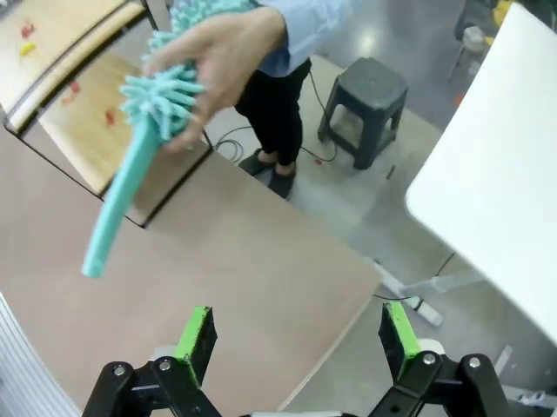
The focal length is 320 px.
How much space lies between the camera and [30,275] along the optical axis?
0.542 metres

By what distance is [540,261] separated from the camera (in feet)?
1.610

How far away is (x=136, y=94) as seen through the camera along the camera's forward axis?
24.6 centimetres

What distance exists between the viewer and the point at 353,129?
4.852 ft

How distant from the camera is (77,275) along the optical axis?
0.537 m

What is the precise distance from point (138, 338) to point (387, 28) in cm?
231.6

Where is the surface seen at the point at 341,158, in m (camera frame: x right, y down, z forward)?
(0.325, -0.295, 1.566)

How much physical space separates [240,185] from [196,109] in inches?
12.13

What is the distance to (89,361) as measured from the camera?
0.484 metres

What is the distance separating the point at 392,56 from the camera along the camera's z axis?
176.7cm

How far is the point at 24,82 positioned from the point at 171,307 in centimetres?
42.2

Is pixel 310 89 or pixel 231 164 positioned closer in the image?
pixel 231 164

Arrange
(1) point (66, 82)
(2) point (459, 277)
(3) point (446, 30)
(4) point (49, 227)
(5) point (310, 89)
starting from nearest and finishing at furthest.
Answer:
(1) point (66, 82) → (4) point (49, 227) → (2) point (459, 277) → (5) point (310, 89) → (3) point (446, 30)

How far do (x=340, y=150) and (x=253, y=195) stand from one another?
1117 millimetres

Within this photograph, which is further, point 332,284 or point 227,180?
point 227,180

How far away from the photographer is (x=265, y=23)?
0.856ft

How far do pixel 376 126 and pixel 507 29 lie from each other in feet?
2.219

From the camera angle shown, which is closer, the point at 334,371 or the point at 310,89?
the point at 334,371

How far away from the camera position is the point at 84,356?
48.7 centimetres

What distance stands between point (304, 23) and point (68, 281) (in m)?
0.621

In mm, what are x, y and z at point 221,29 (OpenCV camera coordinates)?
(-50, -166, 240)

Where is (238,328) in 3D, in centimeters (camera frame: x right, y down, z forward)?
(-6.6, 18.8, 49.6)

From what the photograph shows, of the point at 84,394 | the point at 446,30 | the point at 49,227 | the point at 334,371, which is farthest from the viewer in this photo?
the point at 446,30
